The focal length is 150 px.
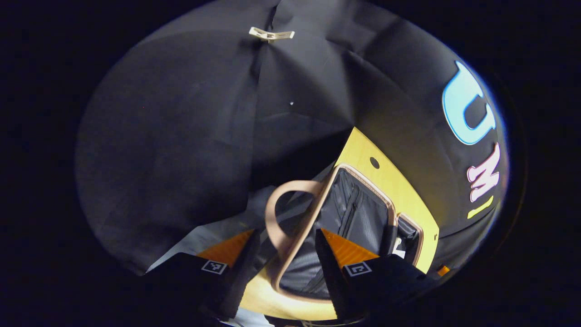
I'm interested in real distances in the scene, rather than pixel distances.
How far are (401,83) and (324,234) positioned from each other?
1.553 feet

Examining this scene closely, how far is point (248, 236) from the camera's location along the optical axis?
11.3 centimetres

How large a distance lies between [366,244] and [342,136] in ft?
1.814

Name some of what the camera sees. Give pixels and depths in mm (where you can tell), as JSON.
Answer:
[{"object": "table", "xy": [395, 182], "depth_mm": 496}, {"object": "clip", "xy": [271, 34]}]

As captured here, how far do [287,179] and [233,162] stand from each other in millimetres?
591

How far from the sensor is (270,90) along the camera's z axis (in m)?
0.367

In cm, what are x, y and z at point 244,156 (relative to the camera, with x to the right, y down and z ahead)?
(-14.4, -3.4, 41.3)

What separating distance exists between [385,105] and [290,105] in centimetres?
32.6

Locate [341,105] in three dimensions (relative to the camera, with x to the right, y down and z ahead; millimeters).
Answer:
(179, -262, 493)

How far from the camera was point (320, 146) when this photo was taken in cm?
71.4

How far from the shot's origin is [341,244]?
10.0 centimetres

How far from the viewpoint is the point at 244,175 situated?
0.470 metres

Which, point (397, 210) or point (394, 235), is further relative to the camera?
point (397, 210)

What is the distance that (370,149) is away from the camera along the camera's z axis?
0.534 meters

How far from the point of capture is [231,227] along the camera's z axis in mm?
755

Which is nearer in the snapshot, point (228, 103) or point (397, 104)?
point (228, 103)

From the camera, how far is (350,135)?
522mm

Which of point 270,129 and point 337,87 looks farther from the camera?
point 270,129
